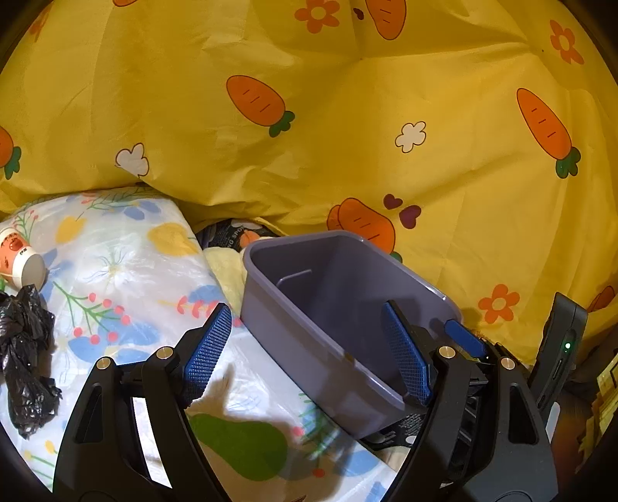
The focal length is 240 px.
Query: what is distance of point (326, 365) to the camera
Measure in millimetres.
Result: 169 mm
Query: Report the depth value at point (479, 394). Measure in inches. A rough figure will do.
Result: 4 in
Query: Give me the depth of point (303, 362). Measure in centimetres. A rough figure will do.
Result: 19 cm
